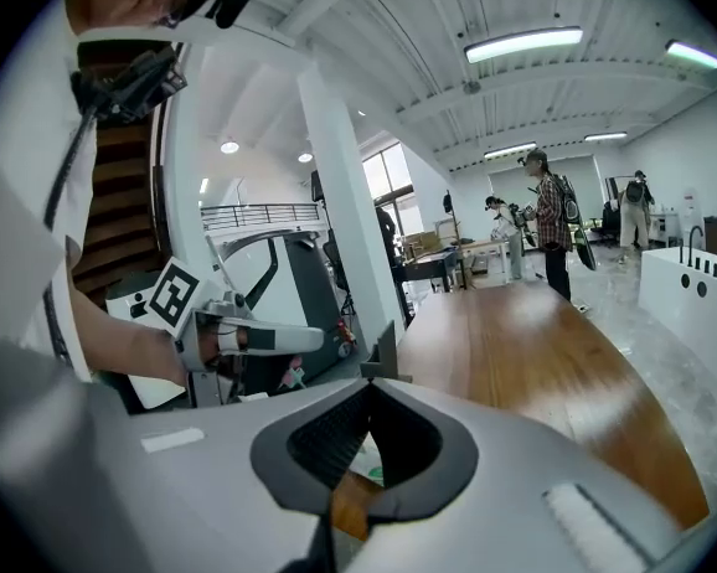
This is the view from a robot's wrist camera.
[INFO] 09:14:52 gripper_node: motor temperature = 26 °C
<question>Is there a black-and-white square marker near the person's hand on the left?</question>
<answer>Yes, a black-and-white square marker is mounted by the hand.</answer>
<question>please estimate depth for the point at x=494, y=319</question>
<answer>I'd say 0.53 metres.</answer>
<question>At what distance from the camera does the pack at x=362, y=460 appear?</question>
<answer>Its depth is about 0.22 metres.</answer>
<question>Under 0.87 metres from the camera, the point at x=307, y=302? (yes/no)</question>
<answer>no</answer>
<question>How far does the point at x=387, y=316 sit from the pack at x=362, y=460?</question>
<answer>That's roughly 0.99 metres.</answer>
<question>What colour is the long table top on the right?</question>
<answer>The long table top is brown.</answer>
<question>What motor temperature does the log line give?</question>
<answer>26 °C</answer>
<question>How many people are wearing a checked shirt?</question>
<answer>One person.</answer>
